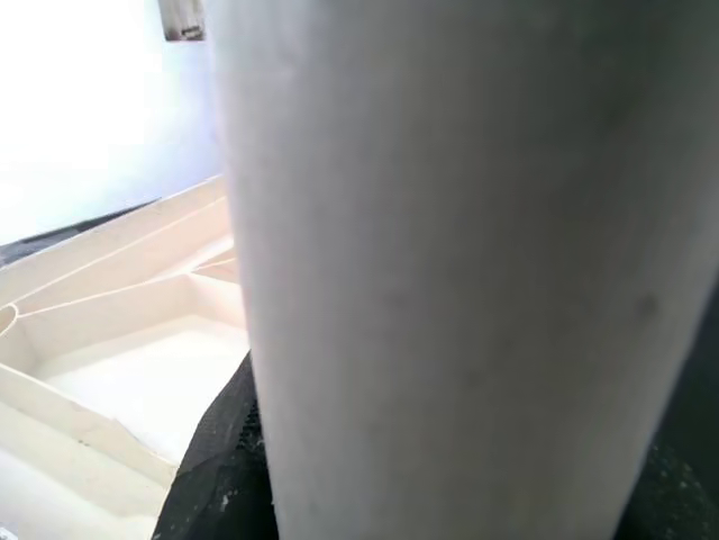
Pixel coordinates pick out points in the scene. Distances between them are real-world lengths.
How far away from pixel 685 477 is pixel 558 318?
0.034 meters

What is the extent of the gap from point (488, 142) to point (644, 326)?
3.0 centimetres

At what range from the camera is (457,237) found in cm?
4.6

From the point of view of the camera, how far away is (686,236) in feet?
0.164

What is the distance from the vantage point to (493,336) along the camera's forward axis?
0.165ft

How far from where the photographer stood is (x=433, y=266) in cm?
4.7

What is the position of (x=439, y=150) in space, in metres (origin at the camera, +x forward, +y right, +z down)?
(0.043, 0.008, -0.011)

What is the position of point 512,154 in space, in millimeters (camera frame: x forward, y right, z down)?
(43, 14, -10)

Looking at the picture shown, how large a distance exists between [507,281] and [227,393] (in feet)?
0.155

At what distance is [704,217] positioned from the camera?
0.050 meters

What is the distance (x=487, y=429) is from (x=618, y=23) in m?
0.045

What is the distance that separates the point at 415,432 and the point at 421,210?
28 millimetres

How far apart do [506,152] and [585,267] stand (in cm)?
1.6

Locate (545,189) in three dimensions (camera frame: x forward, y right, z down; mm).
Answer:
(44, 18, -7)

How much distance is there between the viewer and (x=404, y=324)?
0.050 metres

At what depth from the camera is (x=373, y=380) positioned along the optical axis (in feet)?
0.177

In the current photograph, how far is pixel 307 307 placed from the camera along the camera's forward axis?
0.053 meters

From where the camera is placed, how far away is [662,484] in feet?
0.203
